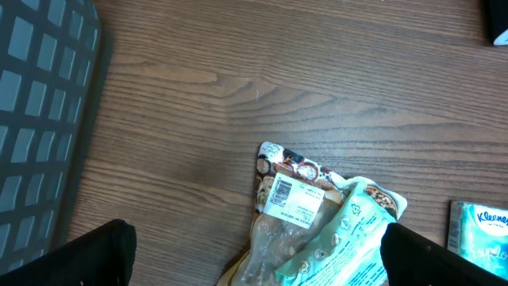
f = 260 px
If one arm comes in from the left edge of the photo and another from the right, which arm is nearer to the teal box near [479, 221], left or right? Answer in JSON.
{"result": "right"}

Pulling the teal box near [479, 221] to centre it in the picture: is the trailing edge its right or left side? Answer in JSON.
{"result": "right"}

